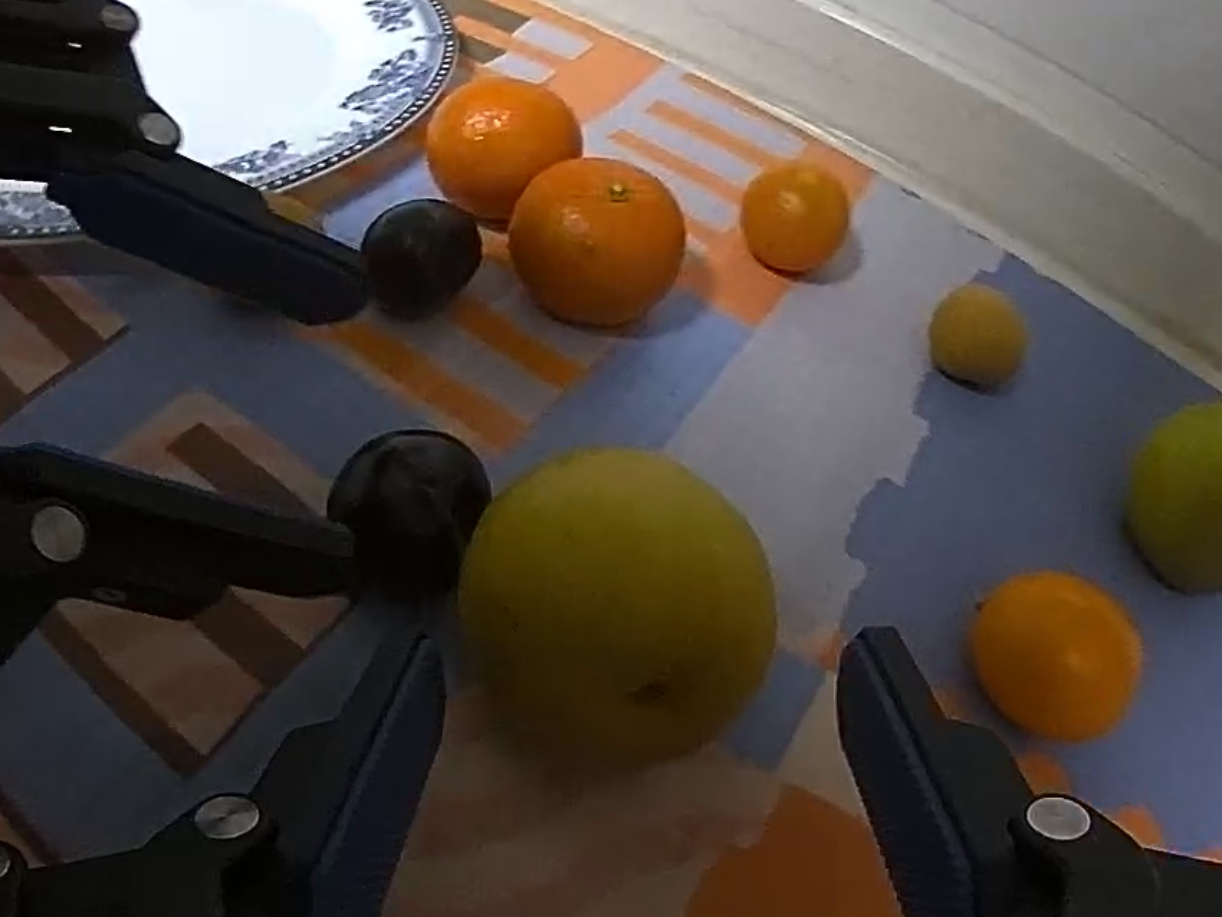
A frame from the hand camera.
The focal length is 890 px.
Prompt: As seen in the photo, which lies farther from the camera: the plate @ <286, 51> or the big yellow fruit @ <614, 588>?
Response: The plate.

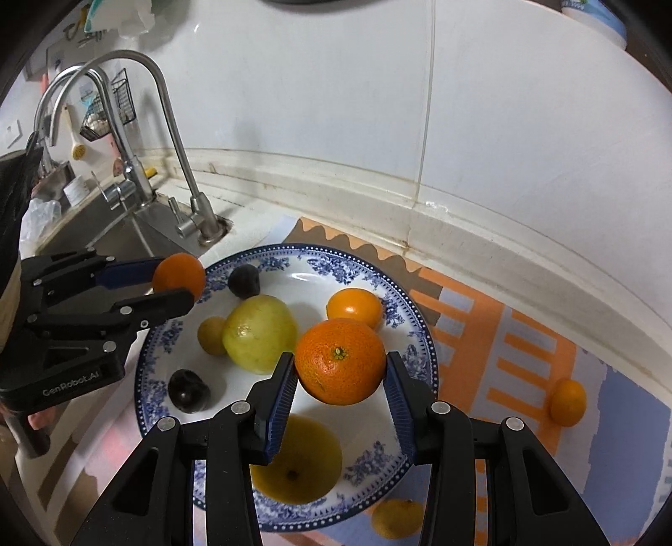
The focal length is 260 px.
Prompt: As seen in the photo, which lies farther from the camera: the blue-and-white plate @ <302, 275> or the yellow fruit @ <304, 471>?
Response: The blue-and-white plate.

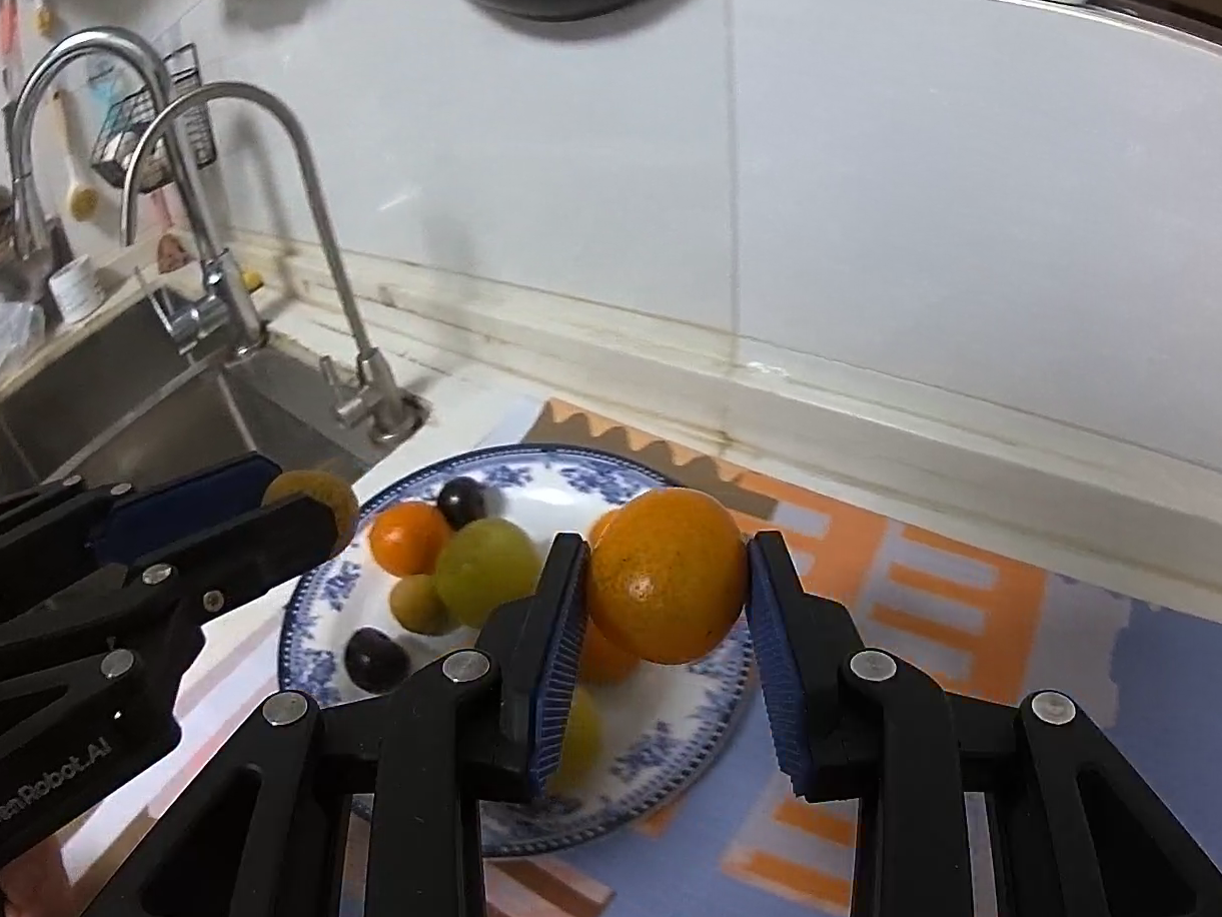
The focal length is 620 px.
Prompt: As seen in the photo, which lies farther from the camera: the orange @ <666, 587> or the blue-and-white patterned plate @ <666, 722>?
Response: The blue-and-white patterned plate.

